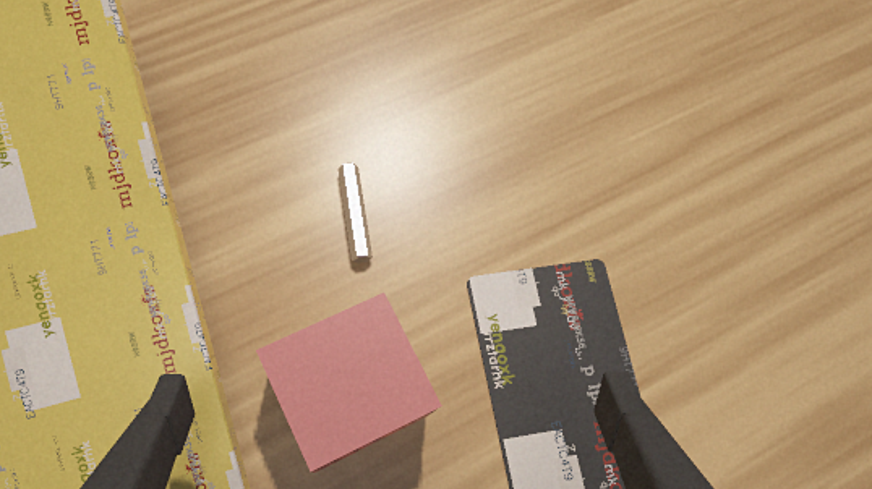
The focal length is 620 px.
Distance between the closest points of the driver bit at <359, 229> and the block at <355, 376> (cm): 2.2
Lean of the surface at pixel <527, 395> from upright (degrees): 90
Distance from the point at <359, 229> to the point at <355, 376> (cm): 6.5
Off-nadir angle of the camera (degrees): 23
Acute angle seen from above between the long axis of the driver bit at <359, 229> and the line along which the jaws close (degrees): 81
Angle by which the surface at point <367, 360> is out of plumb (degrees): 90
